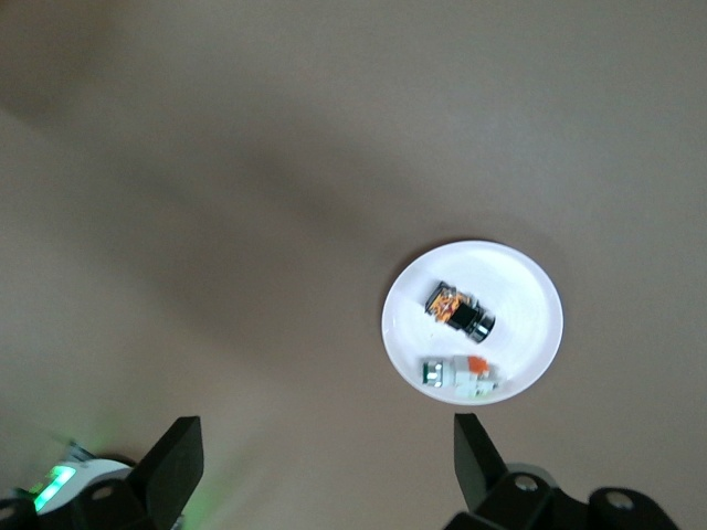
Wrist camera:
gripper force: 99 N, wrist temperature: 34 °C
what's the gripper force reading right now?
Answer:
99 N
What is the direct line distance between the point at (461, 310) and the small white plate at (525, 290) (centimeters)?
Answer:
7 centimetres
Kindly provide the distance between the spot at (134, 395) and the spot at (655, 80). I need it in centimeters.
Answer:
68 centimetres
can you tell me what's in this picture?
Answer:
a white plate holding two small objects, one mostly black and orange and the other whitish with an orange part, sits on a plain greyish-brown surface, with black gripper fingers at the bottom edge.
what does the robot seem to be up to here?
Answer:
it looks like it's picking up small objects from a plate or placing them on it.
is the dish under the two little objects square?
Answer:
no, it's round
